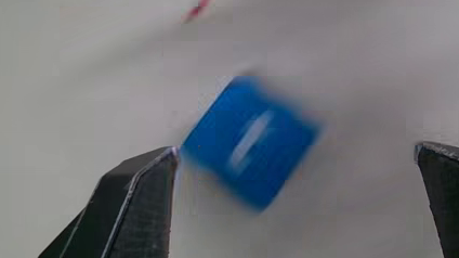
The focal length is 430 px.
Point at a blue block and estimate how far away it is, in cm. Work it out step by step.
Location: (251, 138)
Endpoints: (210, 108), (292, 171)
Apparent span = √((292 − 210)² + (171 − 108)²) = 103 px
Actual span ≈ 3.2 cm
Depth = focal length × actual span / apparent span = 430 × 3.2 / 103 = 13.4 cm
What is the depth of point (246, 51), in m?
0.141
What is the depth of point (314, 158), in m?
0.128
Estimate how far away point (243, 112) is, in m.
0.131
